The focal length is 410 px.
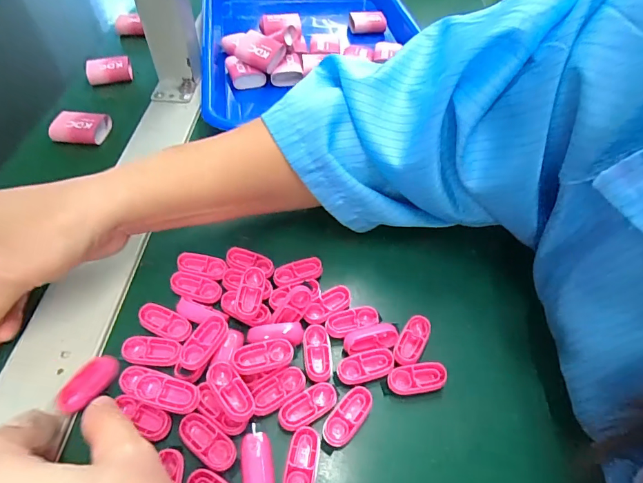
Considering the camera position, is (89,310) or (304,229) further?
(304,229)

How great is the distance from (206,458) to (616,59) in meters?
0.267

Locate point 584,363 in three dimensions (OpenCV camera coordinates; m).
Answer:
(0.134, 0.062, 0.209)

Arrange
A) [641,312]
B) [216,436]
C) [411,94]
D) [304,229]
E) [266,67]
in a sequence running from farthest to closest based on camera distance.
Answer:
[266,67], [304,229], [411,94], [216,436], [641,312]

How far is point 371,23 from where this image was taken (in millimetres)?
514

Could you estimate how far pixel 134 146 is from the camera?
370mm

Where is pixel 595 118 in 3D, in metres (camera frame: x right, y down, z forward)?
(0.124, -0.056, 0.186)

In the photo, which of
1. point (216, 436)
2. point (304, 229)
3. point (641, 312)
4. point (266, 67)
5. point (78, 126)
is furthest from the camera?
point (266, 67)

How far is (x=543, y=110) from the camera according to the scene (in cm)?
20.6

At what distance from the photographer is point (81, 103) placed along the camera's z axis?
0.441m

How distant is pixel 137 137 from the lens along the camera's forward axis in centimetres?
37.7

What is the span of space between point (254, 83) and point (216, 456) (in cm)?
34.7

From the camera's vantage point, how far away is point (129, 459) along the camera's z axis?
0.152m

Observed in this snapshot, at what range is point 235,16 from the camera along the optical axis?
560mm

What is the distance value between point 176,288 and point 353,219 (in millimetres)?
127

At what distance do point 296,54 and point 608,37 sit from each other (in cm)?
32.6

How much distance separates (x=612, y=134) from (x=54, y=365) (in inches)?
12.44

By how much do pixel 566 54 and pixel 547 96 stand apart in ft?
0.063

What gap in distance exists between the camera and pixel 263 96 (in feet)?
1.410

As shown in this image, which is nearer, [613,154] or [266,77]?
[613,154]

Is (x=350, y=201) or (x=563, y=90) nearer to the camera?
(x=563, y=90)

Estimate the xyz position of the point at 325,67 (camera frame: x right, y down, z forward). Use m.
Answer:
(0.003, -0.130, 0.305)

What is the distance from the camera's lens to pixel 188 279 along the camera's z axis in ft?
0.895
